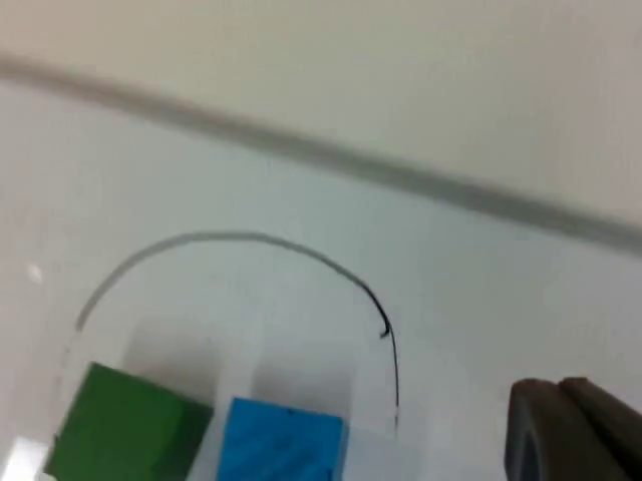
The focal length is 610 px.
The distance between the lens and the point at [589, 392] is 110 mm.
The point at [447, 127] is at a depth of 333 mm.
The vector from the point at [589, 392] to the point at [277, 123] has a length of 261 mm.
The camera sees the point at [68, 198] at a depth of 341 mm.
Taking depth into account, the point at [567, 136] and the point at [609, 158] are 24 mm apart.
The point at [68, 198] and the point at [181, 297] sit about 88 mm from each other.
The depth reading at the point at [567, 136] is 325 mm.
